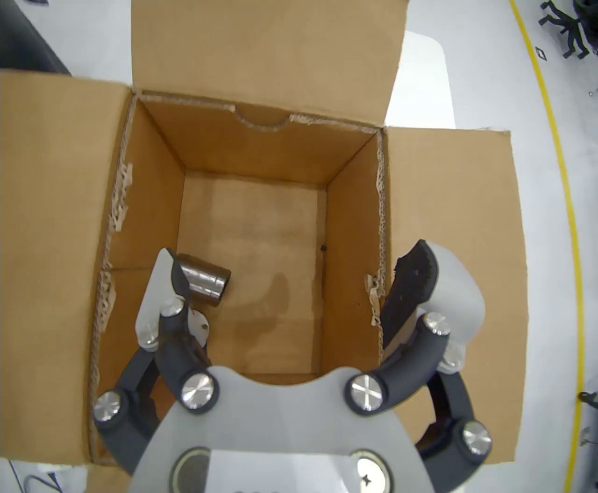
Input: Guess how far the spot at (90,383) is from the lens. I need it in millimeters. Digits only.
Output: 156
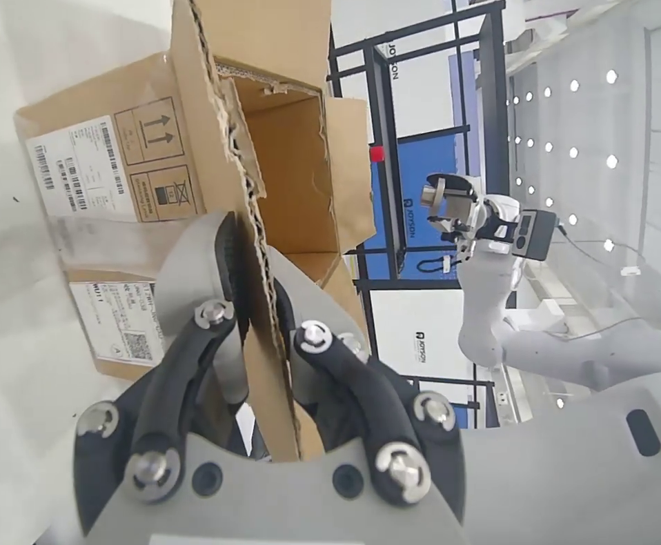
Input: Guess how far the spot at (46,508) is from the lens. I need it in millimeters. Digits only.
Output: 228
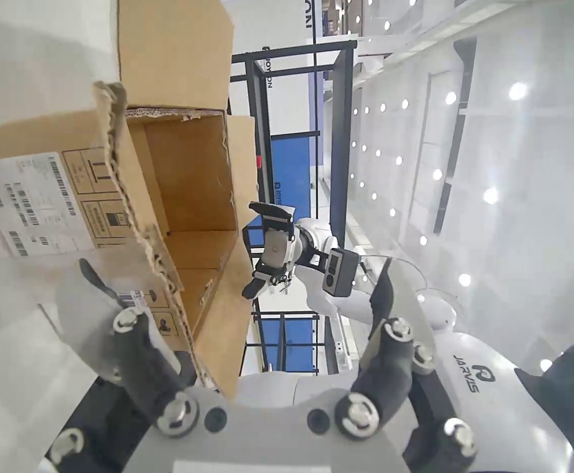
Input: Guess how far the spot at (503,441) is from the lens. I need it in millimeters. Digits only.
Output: 306
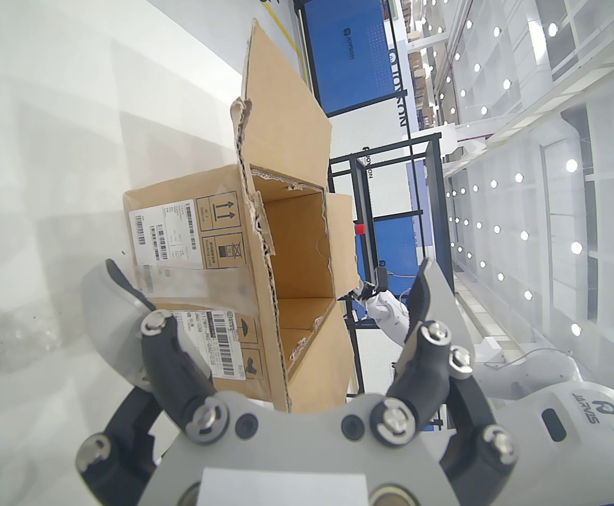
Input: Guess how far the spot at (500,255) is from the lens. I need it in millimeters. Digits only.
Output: 5250
